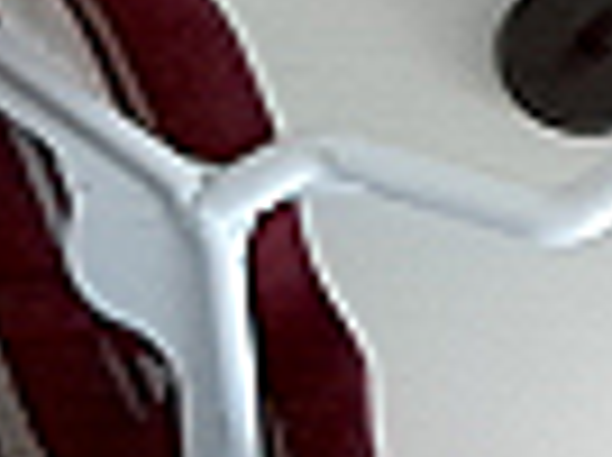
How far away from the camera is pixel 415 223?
218mm

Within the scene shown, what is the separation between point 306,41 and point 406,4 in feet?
0.100

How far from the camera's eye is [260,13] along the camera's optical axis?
0.227m

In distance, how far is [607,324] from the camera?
0.704ft

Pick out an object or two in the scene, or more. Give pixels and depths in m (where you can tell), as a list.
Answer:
- maroon collar (141, 13)
- black peg (589, 50): 0.219 m
- white hanger (232, 223)

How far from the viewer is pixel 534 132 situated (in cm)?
22.3

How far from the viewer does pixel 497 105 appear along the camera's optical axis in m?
0.224

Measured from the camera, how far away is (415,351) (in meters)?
0.213

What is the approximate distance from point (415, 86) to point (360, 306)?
2.45 inches

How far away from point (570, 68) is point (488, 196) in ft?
0.137

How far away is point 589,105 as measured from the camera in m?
0.219

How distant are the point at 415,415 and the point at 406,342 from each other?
0.019 metres

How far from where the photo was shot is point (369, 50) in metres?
0.226

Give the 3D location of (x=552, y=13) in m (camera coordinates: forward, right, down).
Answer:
(0.223, 0.068, -0.059)

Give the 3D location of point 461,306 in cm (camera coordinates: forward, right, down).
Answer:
(21.5, 4.1, 2.0)
